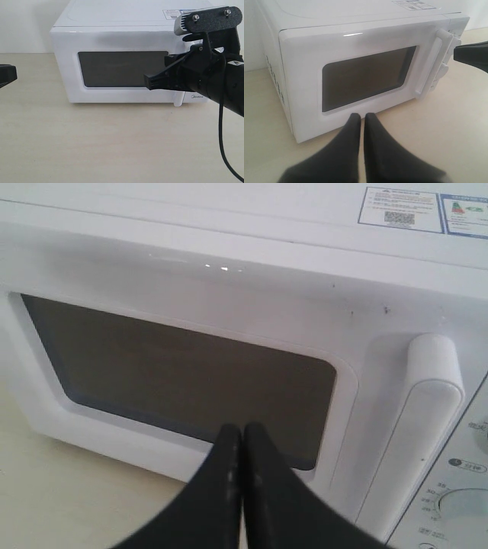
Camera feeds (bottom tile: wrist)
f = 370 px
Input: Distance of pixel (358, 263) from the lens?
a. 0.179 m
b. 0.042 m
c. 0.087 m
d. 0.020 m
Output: a
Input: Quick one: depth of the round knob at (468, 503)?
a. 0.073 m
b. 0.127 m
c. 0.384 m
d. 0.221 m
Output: d
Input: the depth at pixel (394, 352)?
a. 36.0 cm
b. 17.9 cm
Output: b
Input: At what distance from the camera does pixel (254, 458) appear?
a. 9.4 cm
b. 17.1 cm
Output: a
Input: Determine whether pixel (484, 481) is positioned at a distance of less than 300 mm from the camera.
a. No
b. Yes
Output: b
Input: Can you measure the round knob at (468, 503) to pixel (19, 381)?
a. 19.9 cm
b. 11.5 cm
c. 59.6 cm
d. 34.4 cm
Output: d
